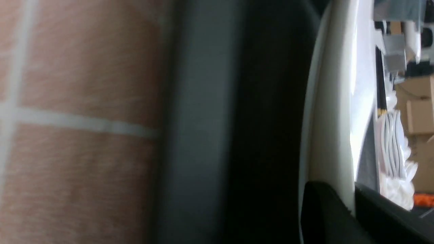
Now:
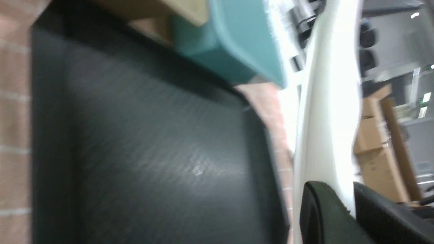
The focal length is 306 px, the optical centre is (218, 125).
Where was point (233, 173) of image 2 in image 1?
hidden
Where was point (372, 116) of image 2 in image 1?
[429, 97]
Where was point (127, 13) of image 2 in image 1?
out of view
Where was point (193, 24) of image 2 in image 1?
out of view
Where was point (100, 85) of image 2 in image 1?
out of view
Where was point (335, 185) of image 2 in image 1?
on the gripper
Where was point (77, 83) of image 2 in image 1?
out of view
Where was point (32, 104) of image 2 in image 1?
out of view
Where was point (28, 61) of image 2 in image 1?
out of view
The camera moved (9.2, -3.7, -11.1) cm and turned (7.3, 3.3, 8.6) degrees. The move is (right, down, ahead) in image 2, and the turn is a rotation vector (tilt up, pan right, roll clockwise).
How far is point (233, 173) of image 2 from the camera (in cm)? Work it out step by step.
In image 1: hidden, so can't triangulate
Depth by eye ≈ 46.5 cm
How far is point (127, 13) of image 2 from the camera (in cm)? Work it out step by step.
In image 1: out of view, so can't triangulate
Depth by eye ≈ 30.5 cm
